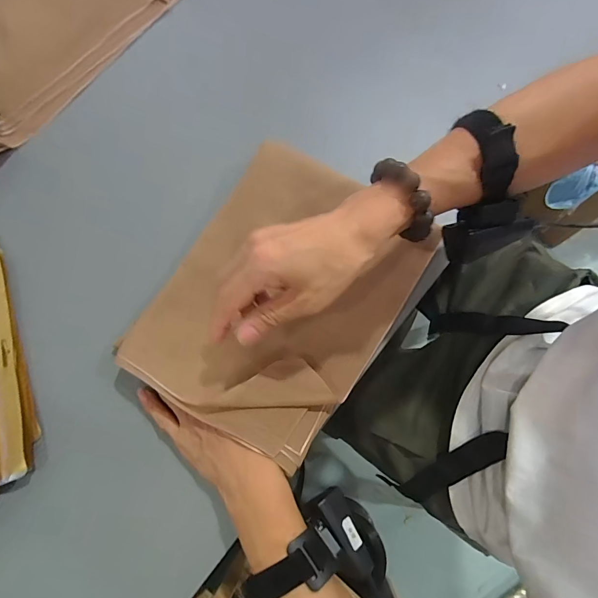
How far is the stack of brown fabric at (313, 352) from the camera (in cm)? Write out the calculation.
Edge pixels: (360, 185), (192, 416)
Actual size ≈ 28.3 cm
Apparent size = √((360 - 192)² + (416 - 185)²) = 286 px
Focal length ≈ 380 px
Depth = focal length · actual size / apparent size = 380 · 28.3 / 286 = 37.6 cm
